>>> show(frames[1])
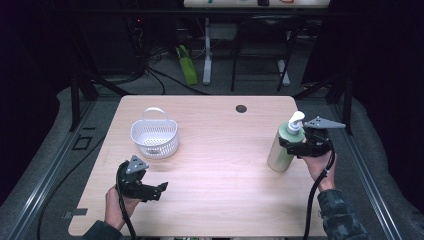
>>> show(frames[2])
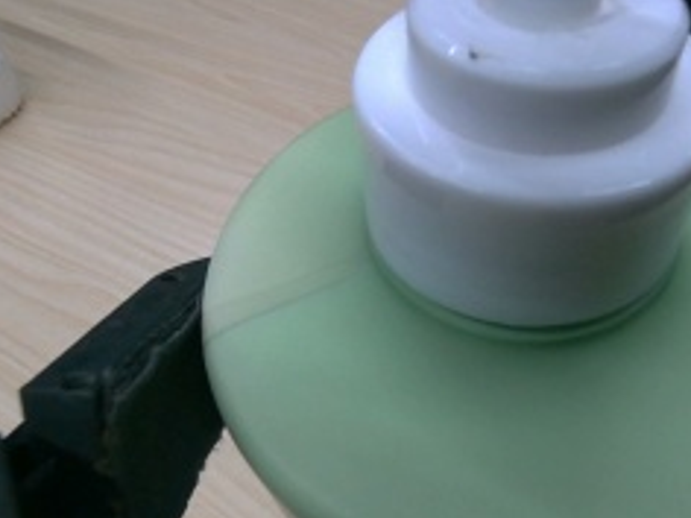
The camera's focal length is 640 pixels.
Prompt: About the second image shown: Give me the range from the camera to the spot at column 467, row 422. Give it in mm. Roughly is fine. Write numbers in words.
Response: sixty millimetres

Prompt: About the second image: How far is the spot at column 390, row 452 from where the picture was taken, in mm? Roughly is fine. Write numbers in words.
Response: sixty-one millimetres

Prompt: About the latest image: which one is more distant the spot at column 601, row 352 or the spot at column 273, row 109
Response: the spot at column 273, row 109

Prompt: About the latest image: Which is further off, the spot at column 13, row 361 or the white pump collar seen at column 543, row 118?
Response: the spot at column 13, row 361

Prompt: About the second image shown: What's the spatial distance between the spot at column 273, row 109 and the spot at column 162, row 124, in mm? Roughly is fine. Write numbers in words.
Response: sixty-seven millimetres

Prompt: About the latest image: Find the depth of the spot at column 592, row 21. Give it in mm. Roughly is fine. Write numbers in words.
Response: forty-nine millimetres

